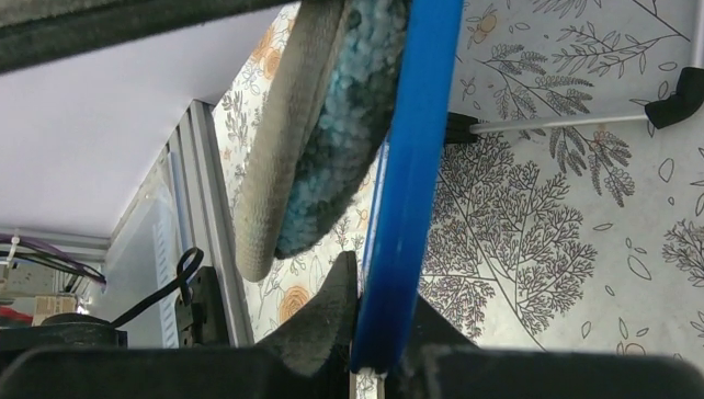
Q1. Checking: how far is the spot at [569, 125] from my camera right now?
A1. Approximately 0.207 meters

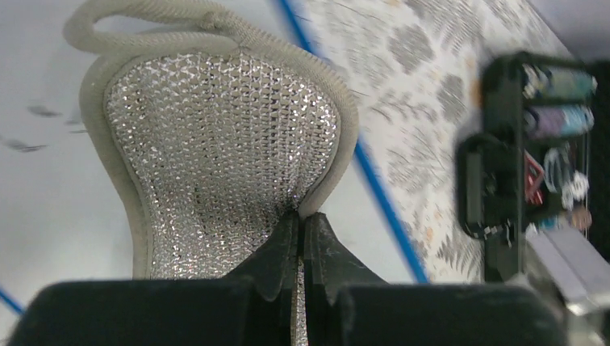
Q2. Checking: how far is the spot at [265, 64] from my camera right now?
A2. Approximately 0.119 meters

